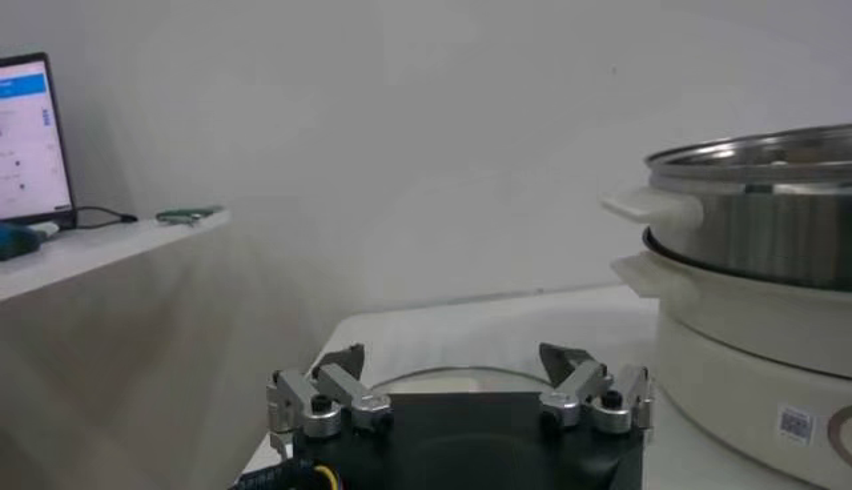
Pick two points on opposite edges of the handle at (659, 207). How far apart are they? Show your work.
Real size ~ 7.9 cm
Edges: (604, 198), (702, 215)
Size in the image = sqrt((702 - 604)**2 + (215 - 198)**2) = 99 px
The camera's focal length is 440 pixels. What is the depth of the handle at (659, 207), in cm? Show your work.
Distance from the camera = focal length * real size / size in the image = 440 * 7.9 / 99 = 35.1 cm
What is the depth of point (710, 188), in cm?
29.3
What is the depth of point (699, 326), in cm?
32.2
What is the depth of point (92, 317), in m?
0.809
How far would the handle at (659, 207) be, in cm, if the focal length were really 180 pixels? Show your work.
Distance from the camera = focal length * real size / size in the image = 180 * 7.9 / 99 = 14.4 cm
